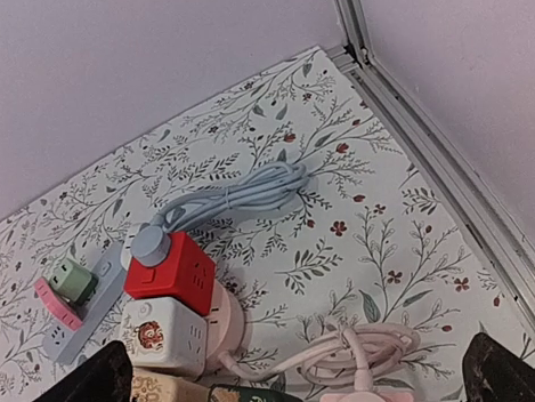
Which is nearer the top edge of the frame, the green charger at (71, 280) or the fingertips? The green charger at (71, 280).
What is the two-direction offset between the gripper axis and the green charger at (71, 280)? Left: 249 mm, down: 189 mm.
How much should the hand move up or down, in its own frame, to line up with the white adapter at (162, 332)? Down: 146 mm.
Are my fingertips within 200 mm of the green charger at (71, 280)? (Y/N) N.
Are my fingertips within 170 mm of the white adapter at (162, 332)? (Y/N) N.
